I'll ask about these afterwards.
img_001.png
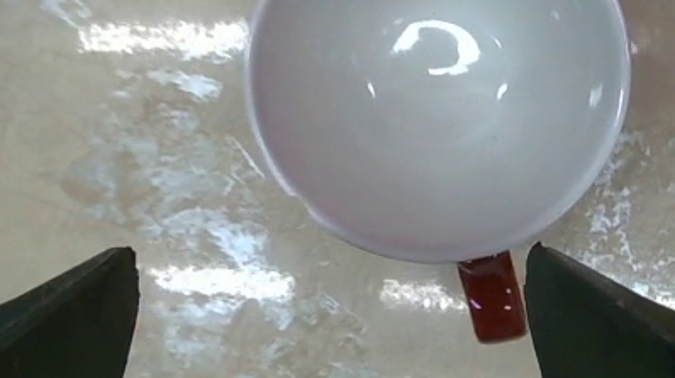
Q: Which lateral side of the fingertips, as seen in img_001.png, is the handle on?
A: Right
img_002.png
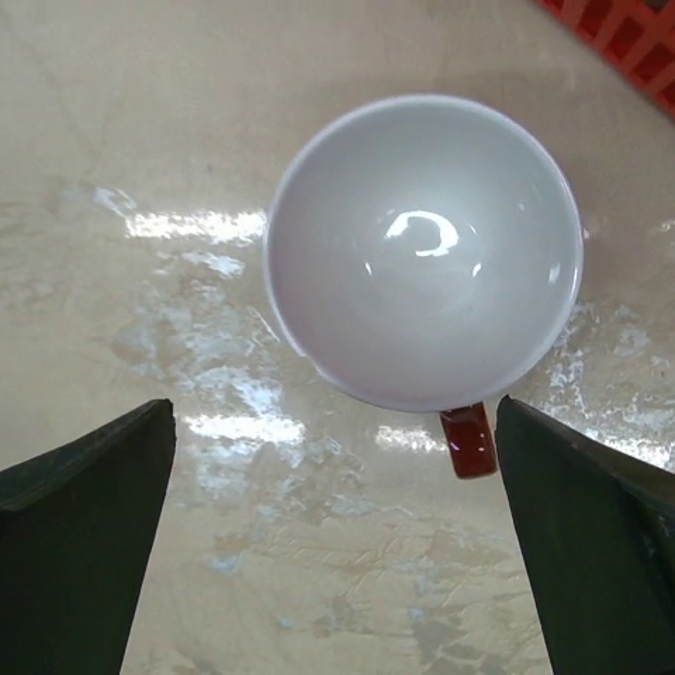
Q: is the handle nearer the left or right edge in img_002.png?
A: Right
